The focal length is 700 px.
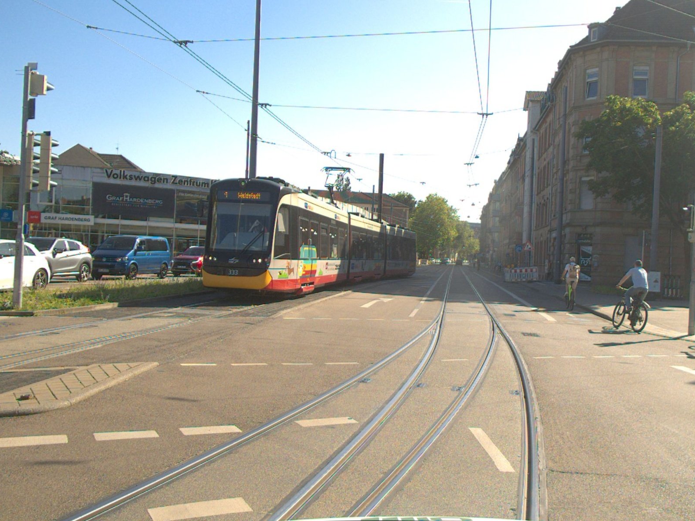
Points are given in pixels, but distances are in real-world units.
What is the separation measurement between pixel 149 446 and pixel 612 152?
3422 centimetres

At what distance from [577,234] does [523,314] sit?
87.4 feet

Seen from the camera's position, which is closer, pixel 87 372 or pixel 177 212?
pixel 87 372

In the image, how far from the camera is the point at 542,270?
6200cm

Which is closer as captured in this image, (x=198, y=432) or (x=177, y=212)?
(x=198, y=432)

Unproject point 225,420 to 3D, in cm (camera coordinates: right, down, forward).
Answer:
(-117, 146, 680)

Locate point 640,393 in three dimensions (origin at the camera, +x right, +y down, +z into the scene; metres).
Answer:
(3.78, 1.64, 8.91)

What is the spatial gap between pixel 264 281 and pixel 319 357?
8799 mm

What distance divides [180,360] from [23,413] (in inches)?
141

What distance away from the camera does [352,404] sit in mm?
7734

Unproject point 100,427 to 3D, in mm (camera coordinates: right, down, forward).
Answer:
(-2208, 1416, 6380)

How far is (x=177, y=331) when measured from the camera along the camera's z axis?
1409 centimetres

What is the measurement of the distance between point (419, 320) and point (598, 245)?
3085 cm

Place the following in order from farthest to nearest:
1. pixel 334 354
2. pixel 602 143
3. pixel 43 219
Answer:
pixel 43 219 → pixel 602 143 → pixel 334 354

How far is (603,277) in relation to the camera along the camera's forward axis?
149ft

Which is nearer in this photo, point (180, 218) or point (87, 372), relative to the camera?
point (87, 372)

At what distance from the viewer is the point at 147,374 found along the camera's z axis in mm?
8683

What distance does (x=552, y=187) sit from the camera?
57.3 meters

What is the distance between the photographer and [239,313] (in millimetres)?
18268

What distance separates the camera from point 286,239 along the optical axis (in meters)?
20.9

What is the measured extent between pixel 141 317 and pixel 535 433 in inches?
460

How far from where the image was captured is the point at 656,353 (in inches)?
579

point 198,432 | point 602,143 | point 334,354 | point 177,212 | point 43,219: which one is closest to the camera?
point 198,432
